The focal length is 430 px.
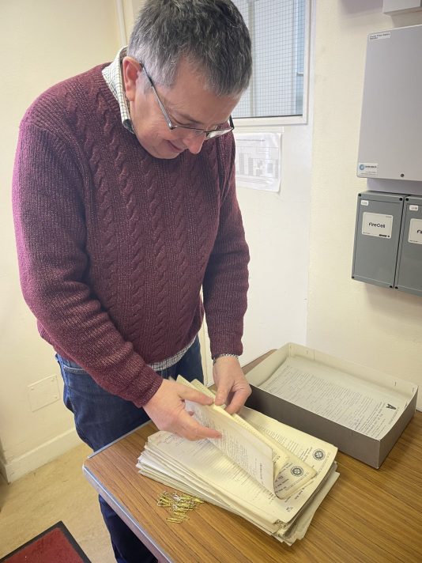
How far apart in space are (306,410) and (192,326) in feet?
1.19

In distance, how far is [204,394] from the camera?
0.88 m

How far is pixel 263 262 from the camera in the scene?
67.2 inches

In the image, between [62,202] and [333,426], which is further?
[333,426]

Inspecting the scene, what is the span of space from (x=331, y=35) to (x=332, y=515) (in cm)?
112

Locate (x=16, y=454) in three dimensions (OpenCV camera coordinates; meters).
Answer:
(-0.89, 0.79, 1.97)

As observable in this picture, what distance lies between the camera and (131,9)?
181cm

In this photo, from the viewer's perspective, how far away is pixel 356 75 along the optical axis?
3.54 ft

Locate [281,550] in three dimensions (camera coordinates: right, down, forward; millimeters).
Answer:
(123, 467, 749)

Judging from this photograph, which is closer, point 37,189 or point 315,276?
point 37,189

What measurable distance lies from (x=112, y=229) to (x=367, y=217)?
0.65 meters

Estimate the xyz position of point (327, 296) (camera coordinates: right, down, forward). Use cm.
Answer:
(36, 4, 132)

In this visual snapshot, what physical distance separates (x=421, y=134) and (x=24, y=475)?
6.90ft

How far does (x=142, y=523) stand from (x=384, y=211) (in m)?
0.88

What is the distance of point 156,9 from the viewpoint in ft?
2.23

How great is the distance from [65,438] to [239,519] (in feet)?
5.12

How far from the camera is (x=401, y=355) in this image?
1.18 m

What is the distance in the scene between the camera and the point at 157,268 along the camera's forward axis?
0.92 metres

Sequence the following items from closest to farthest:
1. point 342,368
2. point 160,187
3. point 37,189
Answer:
point 37,189
point 160,187
point 342,368

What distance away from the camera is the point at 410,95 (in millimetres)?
929

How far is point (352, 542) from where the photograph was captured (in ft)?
2.49

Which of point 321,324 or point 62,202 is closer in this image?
point 62,202

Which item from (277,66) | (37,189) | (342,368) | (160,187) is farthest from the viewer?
(277,66)
